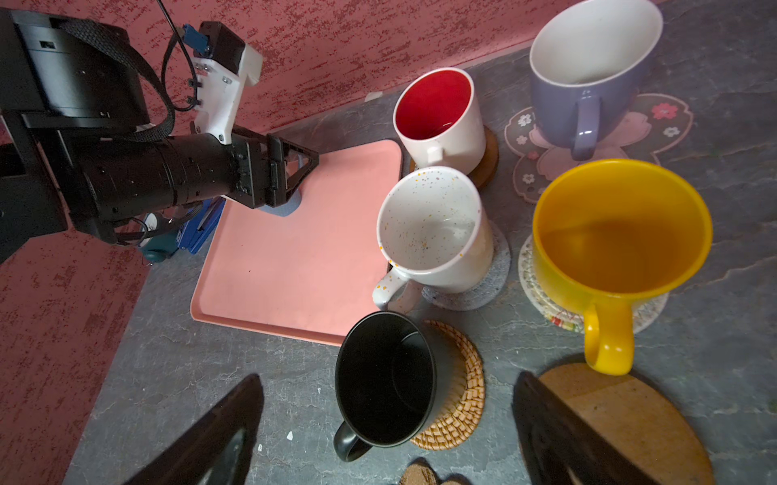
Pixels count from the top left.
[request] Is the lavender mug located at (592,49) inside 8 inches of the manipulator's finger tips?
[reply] No.
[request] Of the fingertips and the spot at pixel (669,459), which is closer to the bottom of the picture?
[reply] The spot at pixel (669,459).
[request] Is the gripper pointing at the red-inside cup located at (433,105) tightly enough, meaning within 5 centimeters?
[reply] No.
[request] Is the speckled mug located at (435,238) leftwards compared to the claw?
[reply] No.
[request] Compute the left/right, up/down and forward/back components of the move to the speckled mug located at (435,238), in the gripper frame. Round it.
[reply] Right by 6 centimeters, then down by 5 centimeters, then forward by 21 centimeters.
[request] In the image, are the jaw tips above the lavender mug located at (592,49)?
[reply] No.
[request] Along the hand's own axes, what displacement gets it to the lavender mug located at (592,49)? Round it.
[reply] Right by 20 centimeters, then up by 12 centimeters, then forward by 23 centimeters.
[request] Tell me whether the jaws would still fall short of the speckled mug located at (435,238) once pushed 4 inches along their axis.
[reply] Yes.
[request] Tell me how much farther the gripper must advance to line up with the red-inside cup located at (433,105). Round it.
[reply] Around 28 centimeters.
